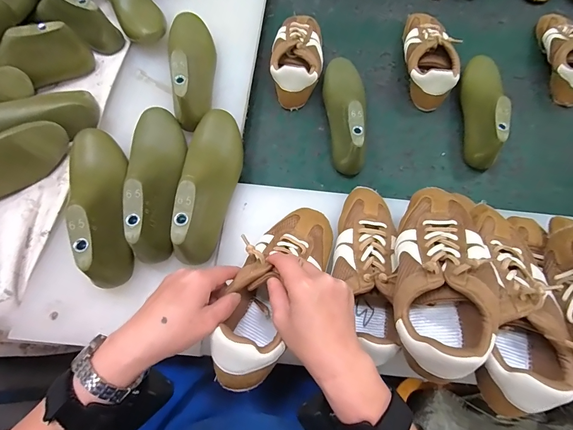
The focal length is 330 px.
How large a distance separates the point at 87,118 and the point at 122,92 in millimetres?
98

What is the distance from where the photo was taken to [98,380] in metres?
0.258

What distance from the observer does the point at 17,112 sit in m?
0.469

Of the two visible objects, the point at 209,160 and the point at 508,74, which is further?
the point at 508,74

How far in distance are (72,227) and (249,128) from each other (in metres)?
0.335

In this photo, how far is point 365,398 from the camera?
0.266m

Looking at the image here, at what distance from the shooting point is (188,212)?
1.289ft

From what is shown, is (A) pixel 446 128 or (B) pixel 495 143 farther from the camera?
(A) pixel 446 128

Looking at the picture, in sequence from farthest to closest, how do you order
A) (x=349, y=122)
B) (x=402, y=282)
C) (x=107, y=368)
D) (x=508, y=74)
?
1. (x=508, y=74)
2. (x=349, y=122)
3. (x=402, y=282)
4. (x=107, y=368)

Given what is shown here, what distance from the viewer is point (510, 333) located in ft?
1.193

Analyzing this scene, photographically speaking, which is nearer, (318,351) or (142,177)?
(318,351)

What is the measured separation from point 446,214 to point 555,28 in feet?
1.890

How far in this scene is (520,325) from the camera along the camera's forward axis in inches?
13.20

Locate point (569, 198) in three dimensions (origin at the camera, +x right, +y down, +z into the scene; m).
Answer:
(0.473, -0.027, 0.551)

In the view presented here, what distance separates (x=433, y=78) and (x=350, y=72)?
0.144m

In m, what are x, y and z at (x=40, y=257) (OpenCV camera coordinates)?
(-0.334, 0.057, 0.448)

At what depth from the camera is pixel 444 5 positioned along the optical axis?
29.32 inches

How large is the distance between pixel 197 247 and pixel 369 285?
0.698 feet

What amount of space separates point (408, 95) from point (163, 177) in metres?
0.485

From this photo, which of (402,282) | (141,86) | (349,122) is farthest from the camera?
(141,86)

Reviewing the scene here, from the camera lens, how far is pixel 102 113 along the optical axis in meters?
0.541

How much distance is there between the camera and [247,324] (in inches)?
14.52

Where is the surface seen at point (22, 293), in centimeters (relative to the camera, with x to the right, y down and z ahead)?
(-34.6, 10.3, 43.1)
